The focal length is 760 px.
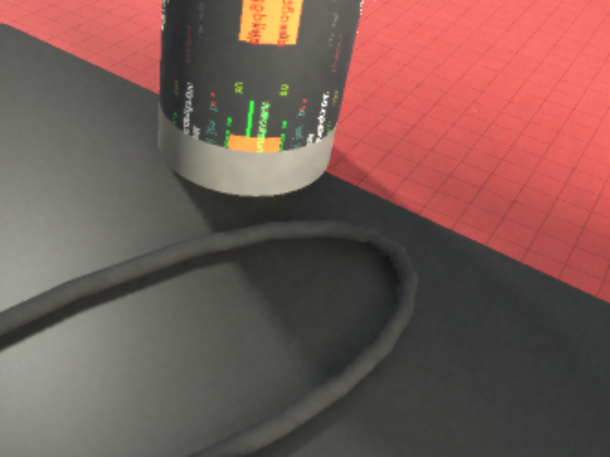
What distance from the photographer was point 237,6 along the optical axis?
0.186 meters

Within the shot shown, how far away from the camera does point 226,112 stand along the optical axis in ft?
0.668

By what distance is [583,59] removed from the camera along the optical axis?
12.94 inches

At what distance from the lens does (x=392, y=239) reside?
214mm

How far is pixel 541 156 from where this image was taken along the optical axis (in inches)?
10.33

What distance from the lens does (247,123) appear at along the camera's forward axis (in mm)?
205

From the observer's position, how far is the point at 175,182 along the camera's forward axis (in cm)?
22.0

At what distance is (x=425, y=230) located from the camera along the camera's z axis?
0.720 feet
